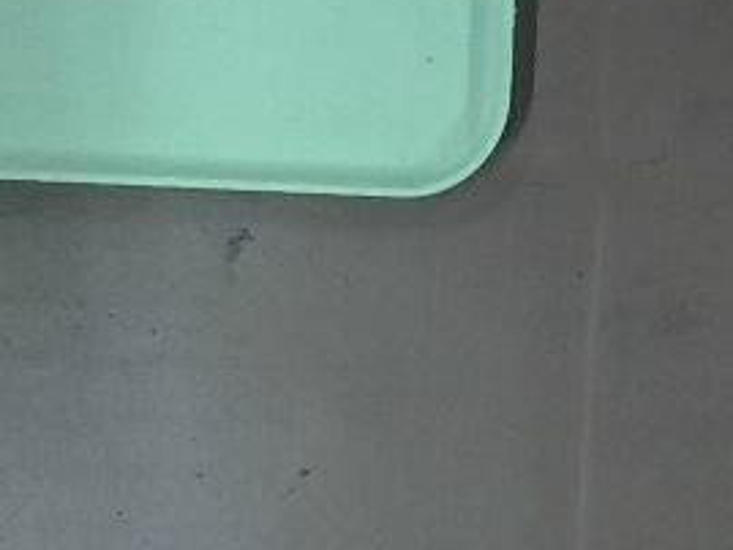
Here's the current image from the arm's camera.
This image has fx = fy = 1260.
Q: In this picture, how far from the camera is the surface at (543, 186)? No need to be exact.
A: Approximately 43 cm.
Q: For this image, is the surface at (173, 115) less than 92 cm away from the camera? Return a boolean.
A: true
Q: How far does the surface at (677, 202) lie from the point of view of this shot? No need to be exact.
A: The surface at (677, 202) sits about 42 cm away.
Q: Let me know whether the surface at (173, 39) is farther from the camera than 21 cm. Return a boolean.
A: true
Q: Give me the depth of the surface at (134, 309). No need to be exact.
A: 45 cm from the camera.
Q: Report the depth value at the surface at (707, 398). No need to be exact.
A: Approximately 43 cm.
Q: how far away is the surface at (622, 211) from the camera in this shot
No need to be exact.
A: I'd say 42 cm.
Q: What is the direct line distance between the surface at (677, 202) and the surface at (173, 115)? No need to be exact.
A: 17 cm or so.
